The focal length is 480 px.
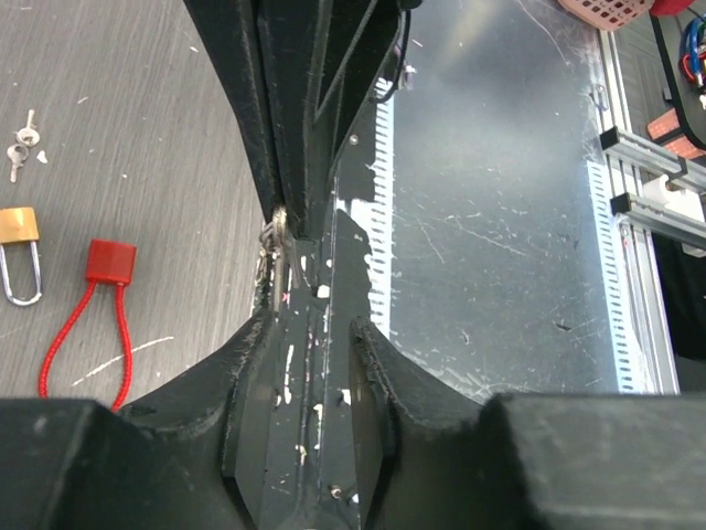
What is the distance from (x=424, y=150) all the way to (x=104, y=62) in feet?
1.14

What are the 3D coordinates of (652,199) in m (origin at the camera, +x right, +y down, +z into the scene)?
(0.460, -0.101, 0.768)

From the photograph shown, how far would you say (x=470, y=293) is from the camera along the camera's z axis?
0.54 metres

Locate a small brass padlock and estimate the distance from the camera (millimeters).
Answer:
[14,226], 327 millimeters

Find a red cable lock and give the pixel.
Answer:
[110, 262]

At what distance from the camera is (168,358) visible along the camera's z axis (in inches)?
14.44

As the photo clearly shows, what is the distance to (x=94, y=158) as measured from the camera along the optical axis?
0.38 m

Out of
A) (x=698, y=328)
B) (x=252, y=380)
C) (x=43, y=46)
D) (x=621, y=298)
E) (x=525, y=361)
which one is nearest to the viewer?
(x=252, y=380)

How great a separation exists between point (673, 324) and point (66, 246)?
3.065 feet

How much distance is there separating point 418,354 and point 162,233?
10.54 inches

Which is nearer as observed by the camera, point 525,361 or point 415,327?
point 415,327

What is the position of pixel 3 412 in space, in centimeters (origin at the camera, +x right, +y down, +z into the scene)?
(-2.5, 1.1, 3.2)

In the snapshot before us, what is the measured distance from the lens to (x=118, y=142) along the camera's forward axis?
0.40 m

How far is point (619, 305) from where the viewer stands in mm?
659

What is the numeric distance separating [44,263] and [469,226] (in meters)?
0.43

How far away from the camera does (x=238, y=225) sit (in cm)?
42.9

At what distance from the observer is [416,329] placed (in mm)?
487

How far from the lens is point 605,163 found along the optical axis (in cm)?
74.4

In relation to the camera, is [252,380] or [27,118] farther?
[27,118]
